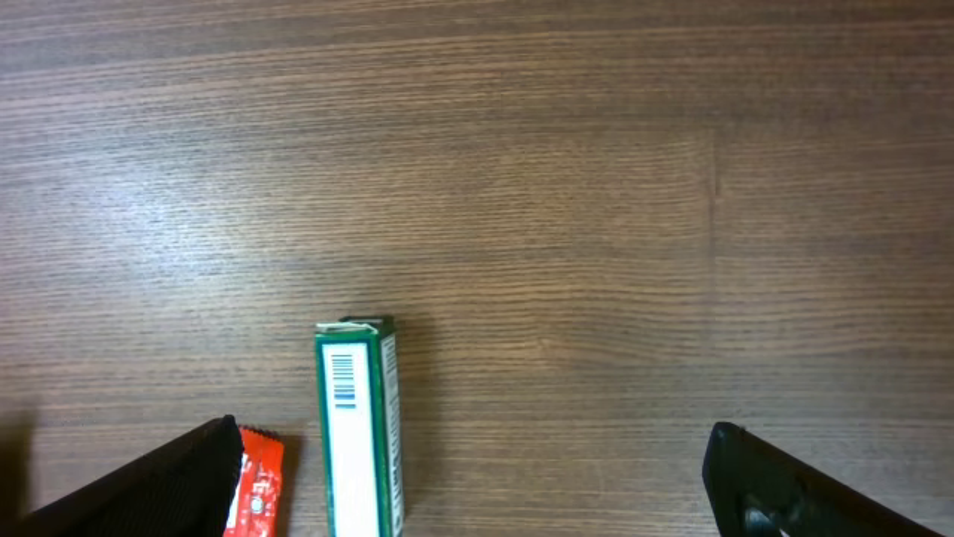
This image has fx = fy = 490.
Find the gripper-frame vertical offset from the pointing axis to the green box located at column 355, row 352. 3.6 cm down.
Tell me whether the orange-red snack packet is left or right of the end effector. Left.
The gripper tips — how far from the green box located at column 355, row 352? 10.2 cm.
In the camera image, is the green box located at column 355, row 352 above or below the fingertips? Above.
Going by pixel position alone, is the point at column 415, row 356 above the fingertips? Yep.
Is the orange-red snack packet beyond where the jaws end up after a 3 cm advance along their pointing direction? Yep.
